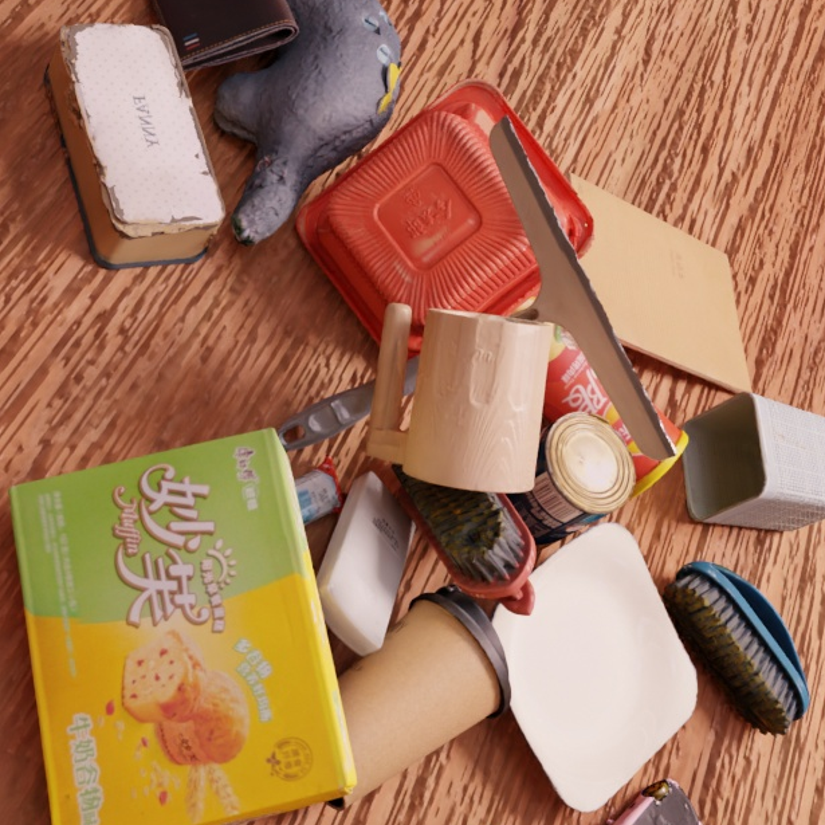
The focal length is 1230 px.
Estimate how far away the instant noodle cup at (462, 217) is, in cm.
88.5
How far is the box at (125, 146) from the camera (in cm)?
86.2
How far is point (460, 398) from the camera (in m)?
0.740
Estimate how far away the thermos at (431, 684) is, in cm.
77.5
